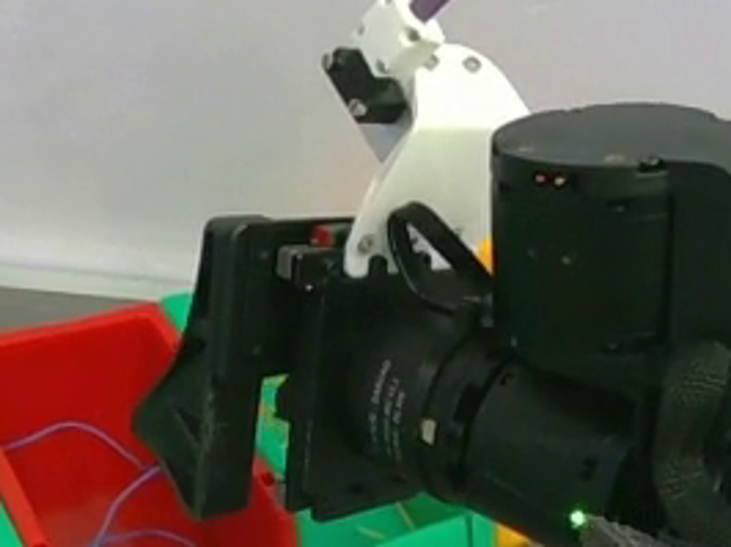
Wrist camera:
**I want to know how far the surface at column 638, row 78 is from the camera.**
The camera is 26.9 inches from the surface at column 638, row 78.

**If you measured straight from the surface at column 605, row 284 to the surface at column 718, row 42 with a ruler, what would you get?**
Straight line: 18.5 inches.

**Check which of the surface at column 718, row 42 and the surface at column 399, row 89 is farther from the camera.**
The surface at column 718, row 42.

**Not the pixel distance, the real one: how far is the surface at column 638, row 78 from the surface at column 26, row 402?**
It's about 16.1 inches.

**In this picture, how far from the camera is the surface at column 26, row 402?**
It's 20.7 inches away.

